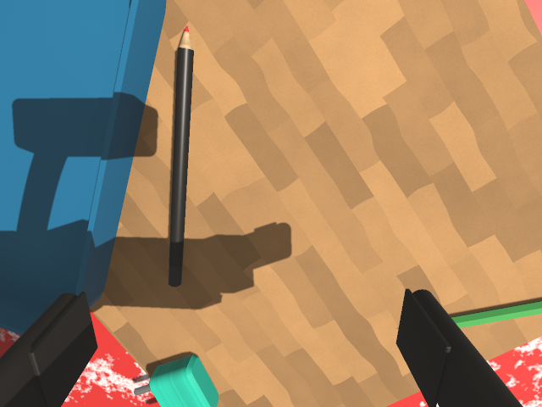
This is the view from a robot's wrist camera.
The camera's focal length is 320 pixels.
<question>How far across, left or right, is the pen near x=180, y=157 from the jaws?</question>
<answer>3.8 cm left</answer>
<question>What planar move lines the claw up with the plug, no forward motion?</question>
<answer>4.5 cm left, 10.1 cm down</answer>
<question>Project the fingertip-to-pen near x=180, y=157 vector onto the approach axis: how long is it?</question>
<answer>8.6 cm</answer>
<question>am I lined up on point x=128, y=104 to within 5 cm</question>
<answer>no</answer>
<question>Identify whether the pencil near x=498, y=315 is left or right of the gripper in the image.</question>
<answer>right</answer>
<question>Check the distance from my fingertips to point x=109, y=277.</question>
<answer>13.7 cm</answer>
